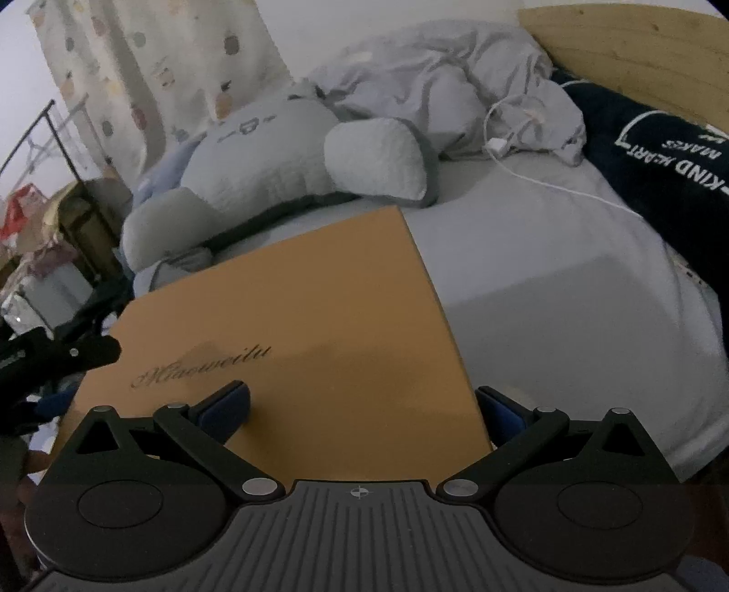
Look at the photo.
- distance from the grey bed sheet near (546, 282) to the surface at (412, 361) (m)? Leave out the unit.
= 0.370
